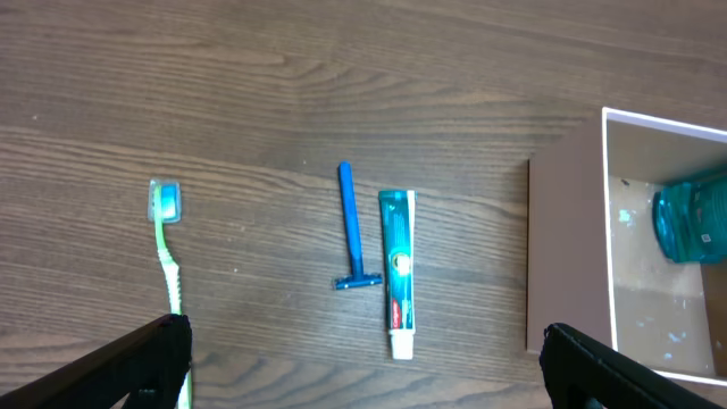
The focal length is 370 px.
Question: Turned a quarter turn counterclockwise, would the toothpaste tube located at [398, 200] sit above the green-handled toothbrush located at [170, 267] in the picture?
Answer: Yes

Question: If the toothpaste tube located at [398, 200] and the green-handled toothbrush located at [170, 267] swapped places, would the toothpaste tube located at [398, 200] end up farther right in the picture?
Answer: No

